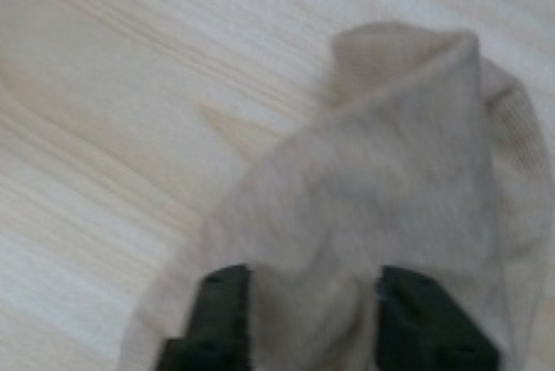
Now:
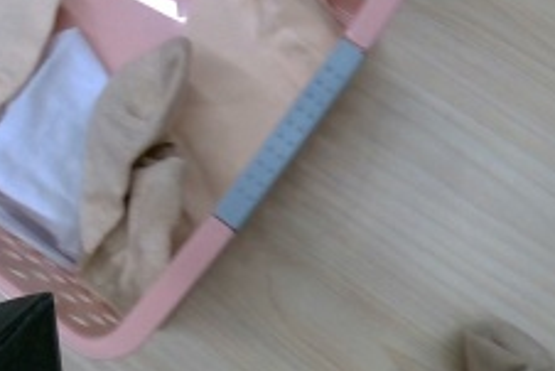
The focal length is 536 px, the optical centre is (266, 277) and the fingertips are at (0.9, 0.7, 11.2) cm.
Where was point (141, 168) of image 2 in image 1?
out of view
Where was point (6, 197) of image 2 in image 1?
out of view
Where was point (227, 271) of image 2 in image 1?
out of view
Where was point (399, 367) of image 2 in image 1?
[230, 142]
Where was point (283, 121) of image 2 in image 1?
out of view
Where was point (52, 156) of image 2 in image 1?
out of view
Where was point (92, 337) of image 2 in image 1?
out of view
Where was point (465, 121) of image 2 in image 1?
out of view
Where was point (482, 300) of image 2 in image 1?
out of view
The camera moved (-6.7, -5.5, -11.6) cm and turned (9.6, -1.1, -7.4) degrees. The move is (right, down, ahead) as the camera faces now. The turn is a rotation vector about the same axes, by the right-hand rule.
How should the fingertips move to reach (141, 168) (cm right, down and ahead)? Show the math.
Match in image 1: out of view, so can't triangulate
Depth ≈ 23.9 cm
Right of the camera = (x - centre x) · depth / focal length = (141 - 266) · 23.9 / 536 = -5.6 cm
Down from the camera = (y - centre y) · depth / focal length = (168 - 277) · 23.9 / 536 = -4.9 cm
Offset = (right, down, depth) - fingertips = (-5.6, -4.9, 23.9) - (0.9, 0.7, 11.2) = (-6.5, -5.6, 12.7) cm
Between the fingers? no
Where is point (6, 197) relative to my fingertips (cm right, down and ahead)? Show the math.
Match in image 1: out of view, so can't triangulate
Depth ≈ 24.5 cm
Right of the camera = (x - centre x) · depth / focal length = (6 - 266) · 24.5 / 536 = -11.9 cm
Down from the camera = (y - centre y) · depth / focal length = (197 - 277) · 24.5 / 536 = -3.7 cm
Offset = (right, down, depth) - fingertips = (-11.9, -3.7, 24.5) - (0.9, 0.7, 11.2) = (-12.8, -4.4, 13.3) cm
Between the fingers? no
